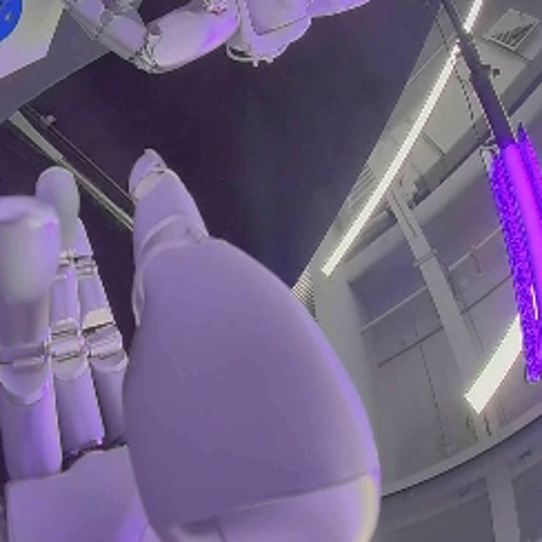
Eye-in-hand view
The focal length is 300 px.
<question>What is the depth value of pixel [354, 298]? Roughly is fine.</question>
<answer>3.08m</answer>
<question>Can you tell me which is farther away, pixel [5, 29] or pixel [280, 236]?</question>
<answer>pixel [280, 236]</answer>
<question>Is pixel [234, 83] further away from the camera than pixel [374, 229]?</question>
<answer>no</answer>
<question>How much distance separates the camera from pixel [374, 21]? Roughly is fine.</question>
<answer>1.02m</answer>
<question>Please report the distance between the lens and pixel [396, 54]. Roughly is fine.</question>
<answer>1.11m</answer>
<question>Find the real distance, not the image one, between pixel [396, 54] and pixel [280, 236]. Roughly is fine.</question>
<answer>0.79m</answer>
